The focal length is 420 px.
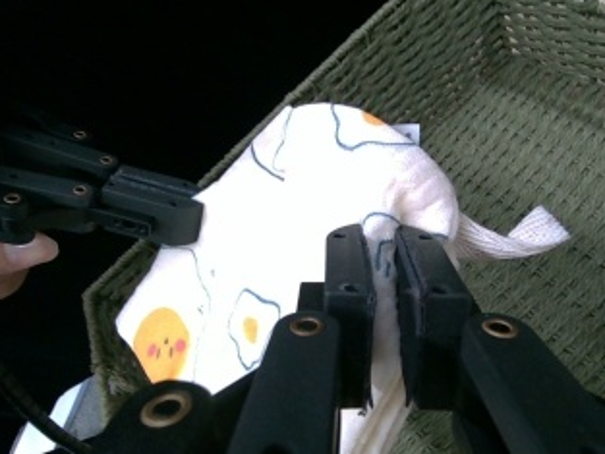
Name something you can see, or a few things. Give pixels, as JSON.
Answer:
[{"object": "cloth", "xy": [520, 236]}]

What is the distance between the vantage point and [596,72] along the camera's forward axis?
0.938 ft

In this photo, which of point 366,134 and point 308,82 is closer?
point 366,134

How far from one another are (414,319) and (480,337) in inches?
0.58

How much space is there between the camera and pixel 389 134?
151mm

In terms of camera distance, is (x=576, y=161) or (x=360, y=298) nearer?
(x=360, y=298)

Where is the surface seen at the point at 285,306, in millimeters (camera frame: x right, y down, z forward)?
(-6, 27, 143)

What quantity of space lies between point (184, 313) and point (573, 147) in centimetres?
27.6

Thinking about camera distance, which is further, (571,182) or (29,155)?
(571,182)

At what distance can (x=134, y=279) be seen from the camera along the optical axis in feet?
1.03

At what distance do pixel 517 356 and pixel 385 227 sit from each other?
0.204ft

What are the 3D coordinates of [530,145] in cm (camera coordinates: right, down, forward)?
(17.1, -6.1, 30.1)

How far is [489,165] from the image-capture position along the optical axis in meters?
0.31

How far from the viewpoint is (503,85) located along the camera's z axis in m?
0.34

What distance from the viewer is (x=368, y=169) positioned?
0.14 metres

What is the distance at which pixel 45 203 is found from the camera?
0.551 feet

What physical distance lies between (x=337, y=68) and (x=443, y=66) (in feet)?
0.33

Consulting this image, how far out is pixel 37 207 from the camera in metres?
0.17
